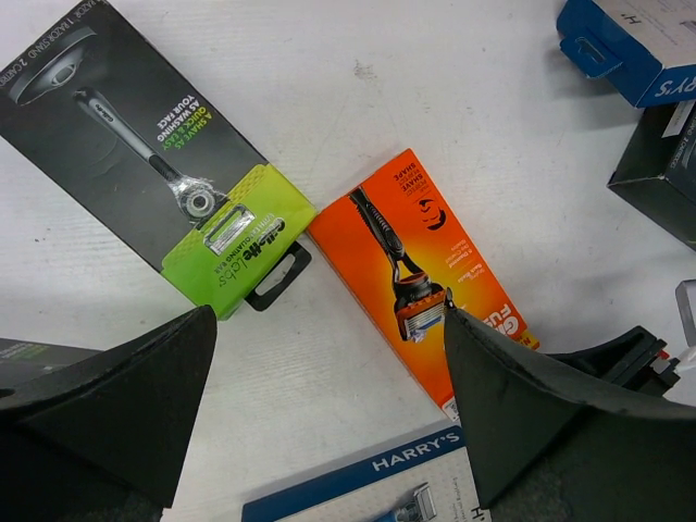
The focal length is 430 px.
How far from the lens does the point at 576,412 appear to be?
67 millimetres

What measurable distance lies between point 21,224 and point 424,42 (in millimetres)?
330

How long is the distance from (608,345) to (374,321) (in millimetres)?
154

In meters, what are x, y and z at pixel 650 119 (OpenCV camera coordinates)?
(0.276, -0.133, 0.382)

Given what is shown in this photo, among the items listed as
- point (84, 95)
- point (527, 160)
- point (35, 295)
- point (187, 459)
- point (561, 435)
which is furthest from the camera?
point (527, 160)

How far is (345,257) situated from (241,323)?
0.308ft

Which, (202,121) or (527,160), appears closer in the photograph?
(202,121)

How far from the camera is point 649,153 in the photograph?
363mm

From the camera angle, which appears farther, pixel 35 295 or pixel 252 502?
pixel 252 502

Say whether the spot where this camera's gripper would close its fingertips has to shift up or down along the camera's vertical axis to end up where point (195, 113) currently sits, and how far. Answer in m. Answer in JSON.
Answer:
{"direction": "up", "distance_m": 0.110}

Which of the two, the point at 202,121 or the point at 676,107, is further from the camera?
the point at 676,107

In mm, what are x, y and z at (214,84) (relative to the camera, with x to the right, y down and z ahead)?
(-96, -133, 312)

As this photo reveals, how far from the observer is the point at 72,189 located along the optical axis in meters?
0.246

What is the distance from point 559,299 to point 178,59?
372 mm

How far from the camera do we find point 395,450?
35.5cm

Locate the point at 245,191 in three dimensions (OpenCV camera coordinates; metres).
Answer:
(-0.063, -0.046, 0.269)

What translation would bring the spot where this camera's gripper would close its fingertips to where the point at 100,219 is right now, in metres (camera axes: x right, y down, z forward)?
(-0.140, -0.045, 0.101)

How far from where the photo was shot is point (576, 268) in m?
0.390

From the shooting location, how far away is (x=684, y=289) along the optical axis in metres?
0.281

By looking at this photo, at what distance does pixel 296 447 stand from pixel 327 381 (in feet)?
0.192

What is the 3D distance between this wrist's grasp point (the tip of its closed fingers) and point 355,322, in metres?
0.199

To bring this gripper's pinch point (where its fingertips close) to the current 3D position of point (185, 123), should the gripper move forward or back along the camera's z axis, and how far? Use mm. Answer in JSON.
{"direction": "forward", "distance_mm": 109}

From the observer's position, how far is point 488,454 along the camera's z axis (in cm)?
10.6

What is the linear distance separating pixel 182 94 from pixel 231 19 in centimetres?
9.6

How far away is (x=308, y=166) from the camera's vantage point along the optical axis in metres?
0.331

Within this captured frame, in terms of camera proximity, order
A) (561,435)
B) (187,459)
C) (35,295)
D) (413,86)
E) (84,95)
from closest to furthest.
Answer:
(561,435), (84,95), (35,295), (187,459), (413,86)

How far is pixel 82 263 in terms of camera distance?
299 mm
